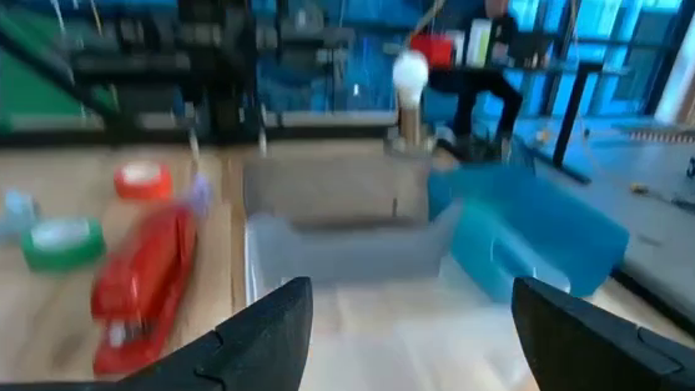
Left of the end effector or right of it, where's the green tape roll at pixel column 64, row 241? Left
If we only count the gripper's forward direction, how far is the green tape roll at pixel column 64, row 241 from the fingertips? ~238 mm
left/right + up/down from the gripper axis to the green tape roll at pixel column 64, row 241 Left by 301 mm, then down by 89 mm
